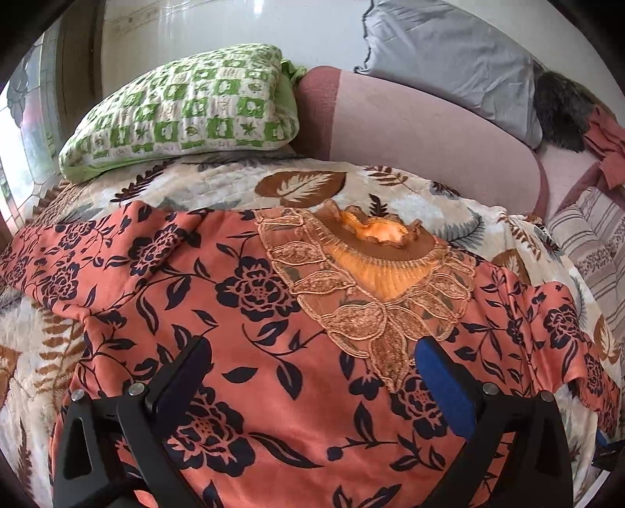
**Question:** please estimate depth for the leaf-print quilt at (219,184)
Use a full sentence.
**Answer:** Seen from the camera, the leaf-print quilt at (219,184) lies at a depth of 31.8 centimeters.

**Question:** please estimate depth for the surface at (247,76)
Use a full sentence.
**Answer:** Seen from the camera, the surface at (247,76) lies at a depth of 29.9 centimeters.

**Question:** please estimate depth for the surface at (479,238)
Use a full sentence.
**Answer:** Seen from the camera, the surface at (479,238) lies at a depth of 32.6 centimeters.

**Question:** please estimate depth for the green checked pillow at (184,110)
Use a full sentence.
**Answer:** Seen from the camera, the green checked pillow at (184,110) lies at a depth of 28.6 centimeters.

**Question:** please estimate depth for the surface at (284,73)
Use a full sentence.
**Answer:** Seen from the camera, the surface at (284,73) lies at a depth of 47.9 centimeters.

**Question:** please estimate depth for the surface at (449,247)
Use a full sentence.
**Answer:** Seen from the camera, the surface at (449,247) lies at a depth of 27.8 centimeters.

